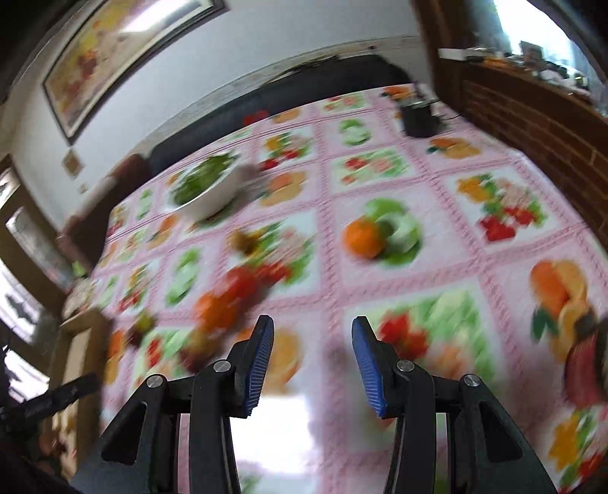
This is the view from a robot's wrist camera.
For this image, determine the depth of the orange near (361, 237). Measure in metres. 0.178
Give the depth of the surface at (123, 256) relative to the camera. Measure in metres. 0.389
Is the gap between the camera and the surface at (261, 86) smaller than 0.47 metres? no
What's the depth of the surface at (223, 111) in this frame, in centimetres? 117.8
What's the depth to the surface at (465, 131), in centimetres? 26.7
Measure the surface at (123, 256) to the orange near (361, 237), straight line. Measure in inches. 19.4
